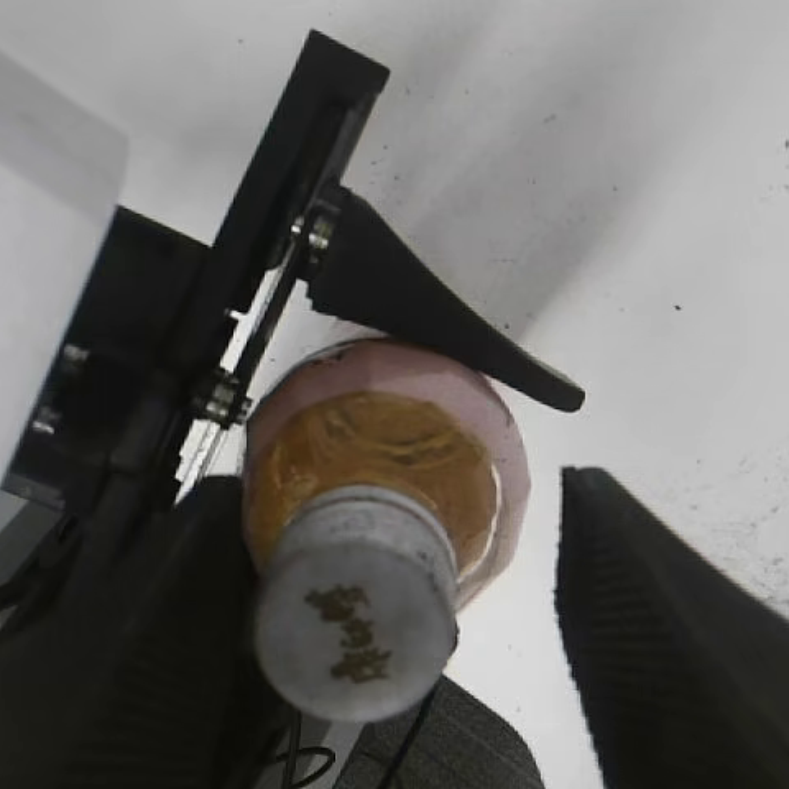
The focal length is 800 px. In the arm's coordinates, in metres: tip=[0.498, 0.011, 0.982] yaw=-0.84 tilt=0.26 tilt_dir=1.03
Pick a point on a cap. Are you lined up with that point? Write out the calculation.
Cap: pixel (354, 617)
Going straight down, the gripper lands at: (403, 533)
Offset right in the picture ≈ -0.007 m
Offset up in the picture ≈ -0.009 m
Picture right, in the arm's axes = (cos(yaw), sin(yaw)) = (cos(-0.84), sin(-0.84)) = (0.667, -0.745)
Picture up, in the arm's axes = (-sin(yaw), cos(yaw)) = (0.745, 0.667)
Move = offset right × picture right + offset up × picture up = -0.007 × (0.667, -0.745) + (-0.009) × (0.745, 0.667) = (-0.011, -0.001) m
Goal = tip + move = (0.498, 0.011) + (-0.011, -0.001) = (0.487, 0.010) m
Length of the move = √((-0.011)² + (-0.001)²) = 0.011 m
Lined up (within 0.02 m)? 0.011 < 0.02, so yes
